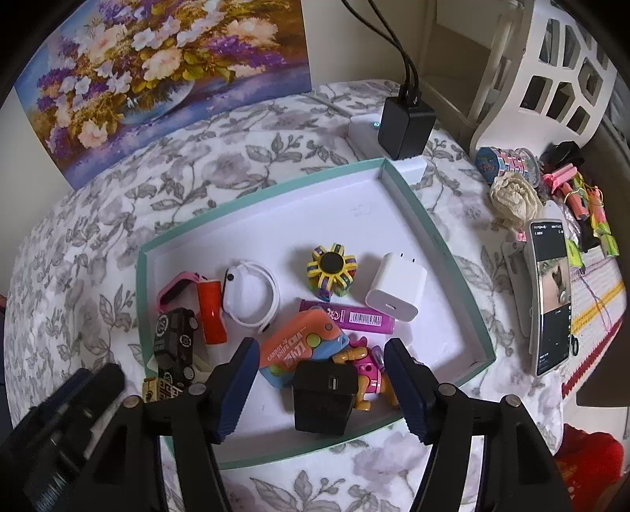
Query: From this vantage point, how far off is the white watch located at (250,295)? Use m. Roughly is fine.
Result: 0.22 metres
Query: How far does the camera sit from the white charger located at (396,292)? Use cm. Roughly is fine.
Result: 18 centimetres
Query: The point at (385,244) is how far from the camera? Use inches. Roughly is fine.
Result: 9 inches
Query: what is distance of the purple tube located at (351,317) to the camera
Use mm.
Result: 196 millimetres
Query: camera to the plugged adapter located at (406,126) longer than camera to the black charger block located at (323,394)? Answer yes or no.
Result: yes
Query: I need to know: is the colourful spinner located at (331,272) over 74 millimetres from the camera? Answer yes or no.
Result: yes
